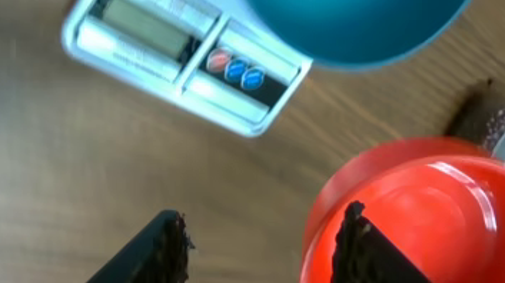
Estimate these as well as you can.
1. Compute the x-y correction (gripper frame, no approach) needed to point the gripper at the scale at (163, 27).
left 6.2 centimeters and down 2.4 centimeters
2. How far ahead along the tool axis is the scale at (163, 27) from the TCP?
18.5 centimeters
